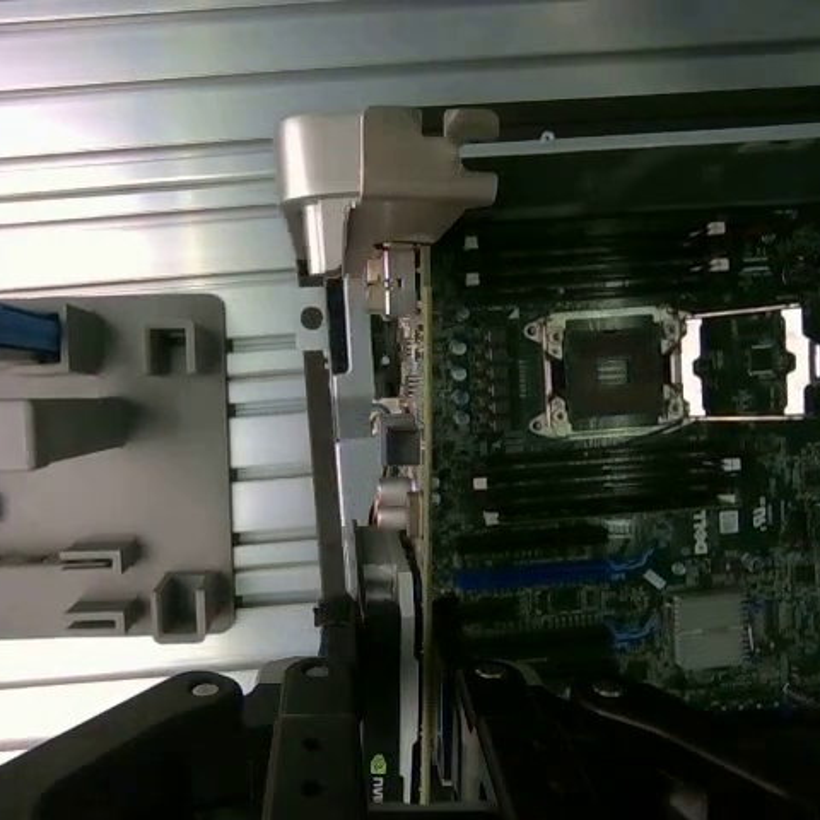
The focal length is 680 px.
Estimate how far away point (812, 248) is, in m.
0.40
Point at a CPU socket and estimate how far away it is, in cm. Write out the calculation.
Position in the image: (612, 371)
Endpoints: (544, 375), (681, 367)
Apparent size = sqrt((681 - 544)^2 + (375 - 367)^2) = 137 px
Actual size ≈ 8.0 cm
Distance = focal length * actual size / apparent size = 680 * 8.0 / 137 = 39.7 cm
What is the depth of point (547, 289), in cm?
39.4
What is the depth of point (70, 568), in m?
0.39
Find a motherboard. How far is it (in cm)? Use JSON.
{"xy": [638, 392], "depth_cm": 39.6}
